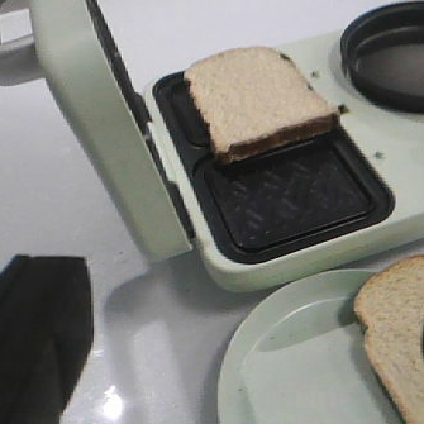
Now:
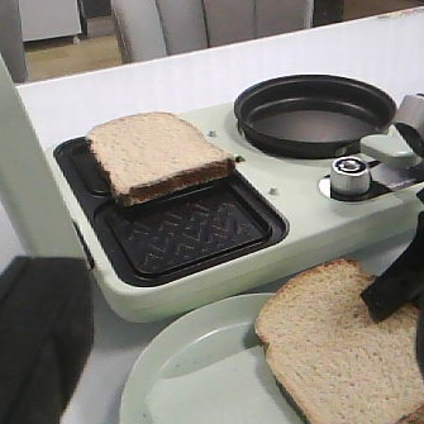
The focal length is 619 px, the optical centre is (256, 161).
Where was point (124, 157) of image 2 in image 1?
[224, 105]
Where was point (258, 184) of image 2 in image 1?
[363, 144]
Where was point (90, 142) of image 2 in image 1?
[189, 83]
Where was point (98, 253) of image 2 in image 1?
[198, 220]
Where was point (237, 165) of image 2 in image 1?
[341, 117]
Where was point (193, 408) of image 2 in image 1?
[288, 385]
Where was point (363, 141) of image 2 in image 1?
out of view
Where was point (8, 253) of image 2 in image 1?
[109, 192]
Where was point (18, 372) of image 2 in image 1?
on the gripper
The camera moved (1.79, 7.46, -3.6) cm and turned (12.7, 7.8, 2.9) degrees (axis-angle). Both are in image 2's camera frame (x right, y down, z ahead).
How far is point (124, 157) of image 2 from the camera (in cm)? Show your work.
Match in image 1: (224, 105)
Lens distortion: small
Without the rotation = (224, 105) rotated by (-12.7, -7.8, -2.9) degrees = (138, 247)
Parallax in y = 247 - 157 = 90 px
Pixels from centre = 247 - 161 = 86 px
Depth = (focal length * move down - pixels from centre * move ahead) / parallax = (619 * 7.46 - 86 * (-3.6)) / 90 = (4617.74 - (-309.6)) / 90 = 4927.34 / 90 = 54.7 cm
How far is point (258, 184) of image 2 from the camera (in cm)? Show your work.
Match in image 1: (363, 144)
Lens distortion: small
Without the rotation = (363, 144) rotated by (-12.7, -7.8, -2.9) degrees = (281, 279)
Parallax in y = 279 - 184 = 95 px
Pixels from centre = 279 - 161 = 118 px
Depth = (focal length * move down - pixels from centre * move ahead) / parallax = (619 * 7.46 - 118 * (-3.6)) / 95 = (4617.74 - (-424.8)) / 95 = 5042.54 / 95 = 53.1 cm
